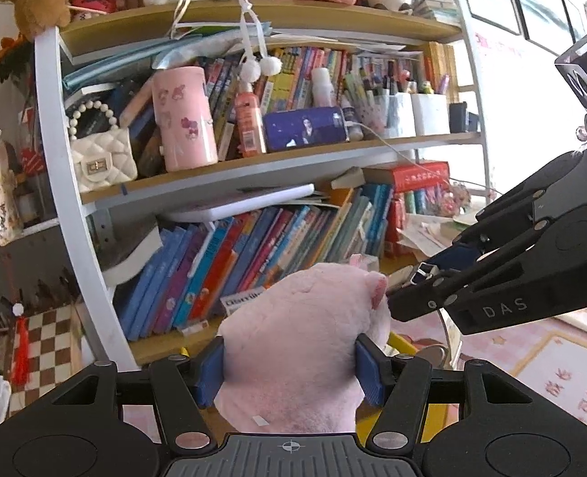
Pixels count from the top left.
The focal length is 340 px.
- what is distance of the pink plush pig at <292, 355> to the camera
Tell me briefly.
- It's about 12.2 cm away.
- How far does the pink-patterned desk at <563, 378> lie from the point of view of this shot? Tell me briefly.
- I'd estimate 33.8 cm.
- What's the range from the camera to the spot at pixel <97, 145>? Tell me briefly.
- That's 44.5 cm.
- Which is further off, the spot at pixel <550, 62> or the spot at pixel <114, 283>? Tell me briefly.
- The spot at pixel <550, 62>.
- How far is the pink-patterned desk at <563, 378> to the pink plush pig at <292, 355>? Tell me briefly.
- It comes to 47.1 cm.
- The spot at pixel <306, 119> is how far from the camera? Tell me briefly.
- Around 60.1 cm.
